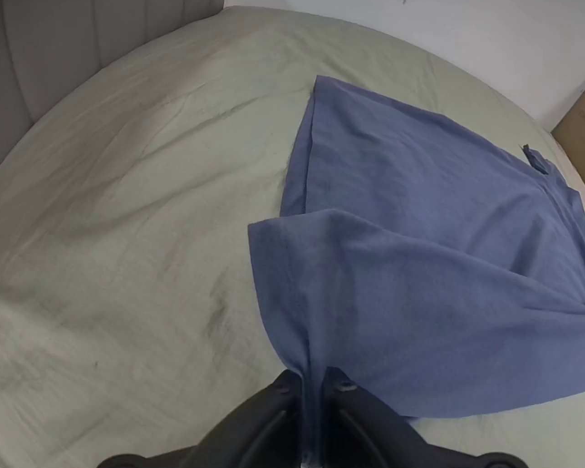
(1) Which is further off, the spot at pixel <414, 360> or the spot at pixel <412, 269>?
Solution: The spot at pixel <412, 269>
(2) How far from the camera would you say the spot at pixel <130, 250> is?
Solution: 14.5cm
(3) Is the spot at pixel <129, 397> or the spot at pixel <270, 416> the nearer one?
Solution: The spot at pixel <270, 416>
(4) closer one? the spot at pixel <356, 82> / the spot at pixel <106, 327>
Solution: The spot at pixel <106, 327>
(5) What's the length of the vector from the spot at pixel <130, 250> to the spot at pixel <106, 327>?
Solution: 5.0cm
